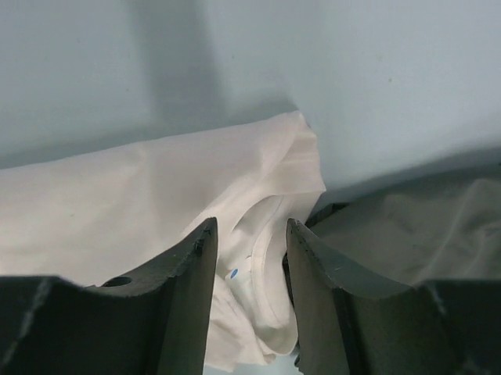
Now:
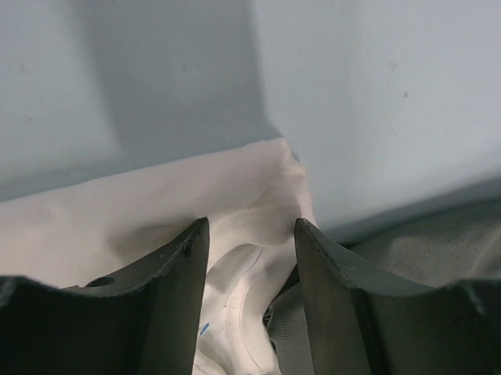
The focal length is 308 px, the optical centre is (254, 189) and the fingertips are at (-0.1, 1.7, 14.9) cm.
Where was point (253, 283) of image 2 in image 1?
[274, 232]
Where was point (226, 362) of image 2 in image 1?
[249, 313]
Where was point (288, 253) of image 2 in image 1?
[305, 200]
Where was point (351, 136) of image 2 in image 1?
[350, 110]
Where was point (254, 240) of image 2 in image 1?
[276, 191]
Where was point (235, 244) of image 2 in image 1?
[260, 197]
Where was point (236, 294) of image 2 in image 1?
[259, 242]
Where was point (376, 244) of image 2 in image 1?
[372, 200]
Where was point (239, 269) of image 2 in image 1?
[263, 217]
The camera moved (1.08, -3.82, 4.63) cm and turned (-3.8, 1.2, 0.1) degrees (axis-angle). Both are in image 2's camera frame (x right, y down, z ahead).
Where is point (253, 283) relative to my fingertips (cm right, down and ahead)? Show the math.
Same point in image 1: (274, 232)
Lens distortion: small
Corrected for the turn = (274, 232) rotated by (3.8, -1.2, -0.1) degrees = (267, 211)
Disparity in y = 211 - 283 = -72 px
Pixels from centre = 211 - 189 = 22 px
Depth = (focal length * move down - pixels from centre * move ahead) / disparity = (308 * (-3.82) - 22 * 4.63) / (-72) = (-1176.56 - 101.86) / (-72) = -1278.42 / (-72) = 17.8 cm
Right of the camera = (x - centre x) * depth / focal length = (253 - 254) * 17.8 / 308 = -0.1 cm
Down from the camera = (y - centre y) * depth / focal length = (283 - 189) * 17.8 / 308 = 5.4 cm
From the fingertips = (right, down, depth) - fingertips = (-0.1, 5.4, 17.8) - (-0.1, 1.7, 14.9) = (0.0, 3.7, 2.9) cm
If I closed now, would that point be between the fingertips? no
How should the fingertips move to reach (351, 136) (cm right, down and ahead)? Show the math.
Same point in image 1: (350, 110)
Lens distortion: small
Corrected for the turn = (350, 110) rotated by (3.8, -1.2, -0.1) degrees = (345, 88)
Disparity in y = 88 - 136 = -48 px
Pixels from centre = 88 - 189 = -101 px
Depth = (focal length * move down - pixels from centre * move ahead) / disparity = (308 * (-3.82) - (-101) * 4.63) / (-48) = (-1176.56 - (-467.63)) / (-48) = -708.93 / (-48) = 14.8 cm
Right of the camera = (x - centre x) * depth / focal length = (351 - 254) * 14.8 / 308 = 4.7 cm
Down from the camera = (y - centre y) * depth / focal length = (136 - 189) * 14.8 / 308 = -2.5 cm
From the fingertips = (right, down, depth) - fingertips = (4.7, -2.5, 14.8) - (-0.1, 1.7, 14.9) = (4.8, -4.2, -0.1) cm
If I closed now, would that point be between the fingertips? no
